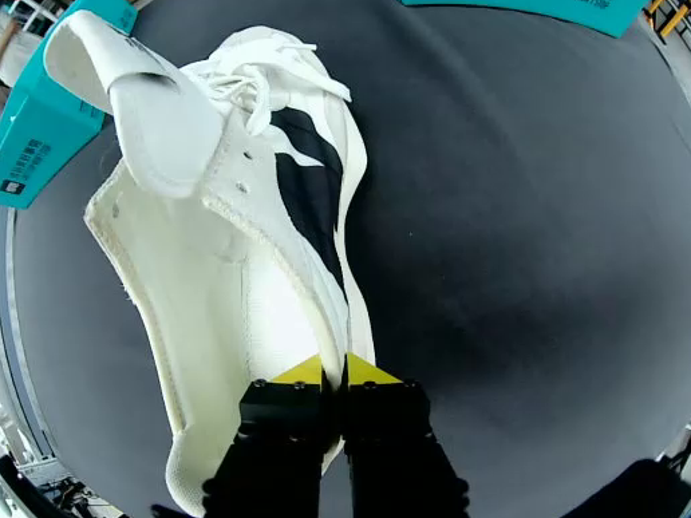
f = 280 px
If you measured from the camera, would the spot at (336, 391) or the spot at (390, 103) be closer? spot at (336, 391)
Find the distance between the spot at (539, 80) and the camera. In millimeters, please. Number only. 176
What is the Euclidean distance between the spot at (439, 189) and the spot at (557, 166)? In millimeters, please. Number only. 112
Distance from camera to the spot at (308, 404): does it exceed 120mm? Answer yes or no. No
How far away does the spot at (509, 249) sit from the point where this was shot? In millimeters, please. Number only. 179
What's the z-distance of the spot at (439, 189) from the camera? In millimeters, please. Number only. 187
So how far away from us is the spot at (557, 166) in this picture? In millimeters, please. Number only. 174
